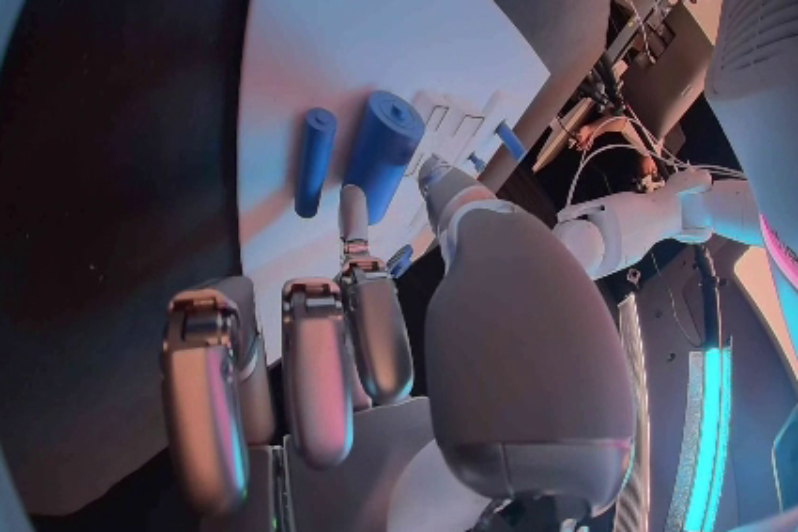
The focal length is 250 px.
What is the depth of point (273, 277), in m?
0.172
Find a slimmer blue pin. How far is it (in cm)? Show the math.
Location: (314, 160)
Endpoints: (306, 217), (322, 109)
Span in the image = sqrt((322 - 306)**2 + (217 - 109)**2) = 109 px
Physical span ~ 4.9 cm
Distance = focal length * physical span / span in the image = 250 * 4.9 / 109 = 11.2 cm
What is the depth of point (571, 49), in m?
0.311
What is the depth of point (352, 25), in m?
0.086
